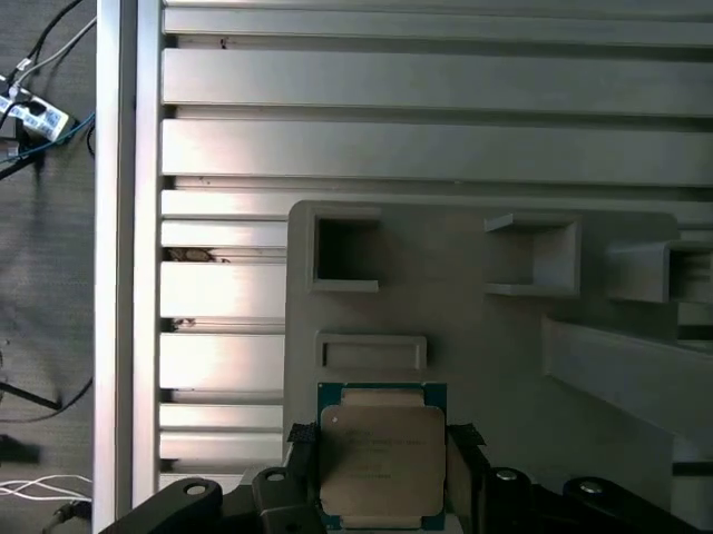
- distance camera the surface at column 687, row 195
(1) 156 mm (2) 98 mm (3) 248 mm (4) 62 mm
- (3) 248 mm
- What's the z-distance of the surface at column 582, row 191 from the camera?
(1) 52 mm (2) 113 mm (3) 24 mm (4) 247 mm
- (4) 247 mm
- Depth-wise, how much farther is the surface at column 21, row 352 than the surface at column 686, row 55?
(1) 274 mm (2) 160 mm (3) 809 mm (4) 471 mm
- (3) 809 mm
- Can you estimate how far the surface at column 255, row 336 is from the surface at column 21, row 352?
(1) 2386 mm (2) 5082 mm (3) 10824 mm (4) 1120 mm
- (4) 1120 mm
